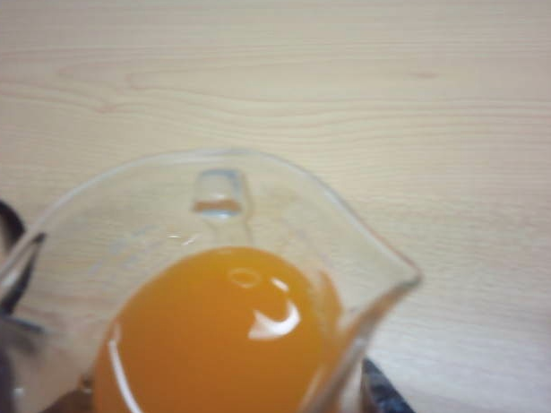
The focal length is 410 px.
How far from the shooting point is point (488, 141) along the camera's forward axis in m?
0.171

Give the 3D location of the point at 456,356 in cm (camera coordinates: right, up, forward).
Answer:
(4.9, -4.1, 11.1)

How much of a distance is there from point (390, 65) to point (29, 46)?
246mm

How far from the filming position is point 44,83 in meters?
0.245

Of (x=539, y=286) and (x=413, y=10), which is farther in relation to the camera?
(x=413, y=10)

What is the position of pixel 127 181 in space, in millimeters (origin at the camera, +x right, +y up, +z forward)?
(-65, 11, 179)

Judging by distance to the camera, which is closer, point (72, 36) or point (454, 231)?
point (454, 231)

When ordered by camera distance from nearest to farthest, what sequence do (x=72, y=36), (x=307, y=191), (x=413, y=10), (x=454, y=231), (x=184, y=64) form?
(x=454, y=231), (x=307, y=191), (x=184, y=64), (x=413, y=10), (x=72, y=36)

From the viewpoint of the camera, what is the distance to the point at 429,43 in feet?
0.774

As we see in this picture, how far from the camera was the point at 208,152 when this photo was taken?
18.4cm

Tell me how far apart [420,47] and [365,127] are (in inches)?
3.25

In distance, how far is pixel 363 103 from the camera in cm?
19.9

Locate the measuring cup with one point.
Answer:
(219, 298)

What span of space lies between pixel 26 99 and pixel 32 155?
59 millimetres

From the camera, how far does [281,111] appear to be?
0.202 metres

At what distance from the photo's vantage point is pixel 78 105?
224 mm

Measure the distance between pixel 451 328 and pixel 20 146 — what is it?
20.5cm

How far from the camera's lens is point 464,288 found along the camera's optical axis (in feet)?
0.409
